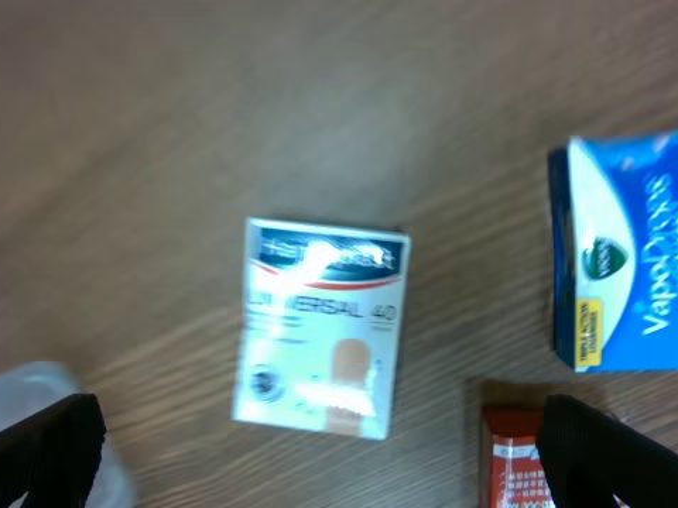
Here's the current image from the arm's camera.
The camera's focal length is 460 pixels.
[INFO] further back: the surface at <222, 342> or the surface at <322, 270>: The surface at <222, 342>.
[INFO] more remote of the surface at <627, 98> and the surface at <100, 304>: The surface at <100, 304>.
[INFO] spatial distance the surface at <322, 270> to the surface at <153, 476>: 0.186 m.
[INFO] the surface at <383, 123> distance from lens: 0.253 m.
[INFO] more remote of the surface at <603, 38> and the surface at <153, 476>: The surface at <153, 476>.
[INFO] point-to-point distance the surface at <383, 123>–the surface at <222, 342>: 0.159 m.
